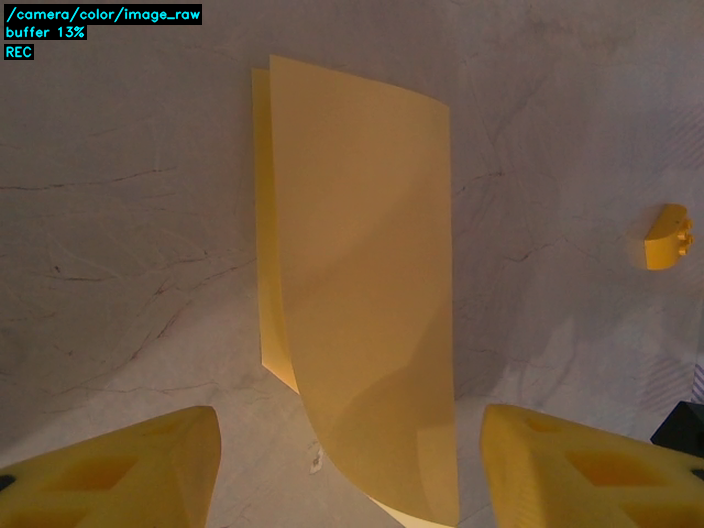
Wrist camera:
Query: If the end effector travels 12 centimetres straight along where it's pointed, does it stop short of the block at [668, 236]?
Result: Yes
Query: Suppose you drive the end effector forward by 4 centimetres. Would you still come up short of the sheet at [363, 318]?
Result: Yes
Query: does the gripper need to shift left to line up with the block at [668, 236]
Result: No
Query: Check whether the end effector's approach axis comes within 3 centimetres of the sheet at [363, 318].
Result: Yes
